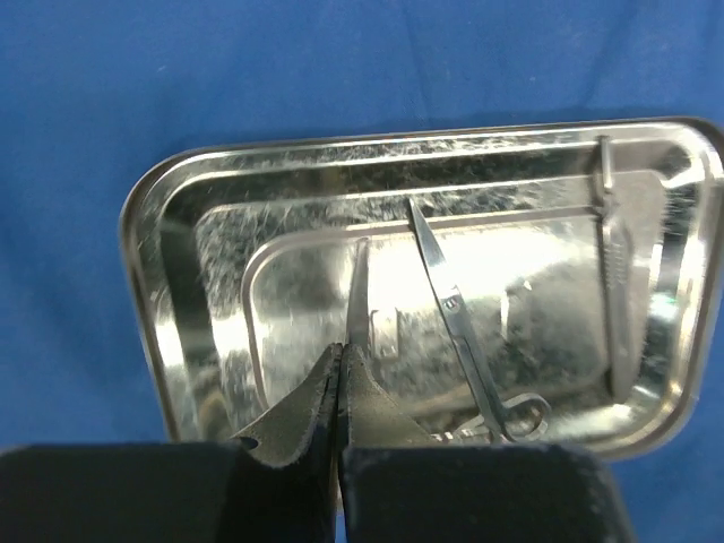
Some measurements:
[request] Depth check: which is nearer the camera, the point at (203, 361) or the point at (268, 52)? Answer in a sentence.
[reply] That's the point at (268, 52).
[request] How much distance separates the camera from the point at (100, 255)? Answer in a sentence.
[reply] It's roughly 15.8 cm from the lens.
[request] In this picture, how far from the camera is the point at (308, 192)? Tell me briefly.
[reply] 16.4 cm, roughly.
[request] the depth at the point at (680, 258)? Answer in a sentence.
[reply] The camera is 19.8 cm from the point at (680, 258).
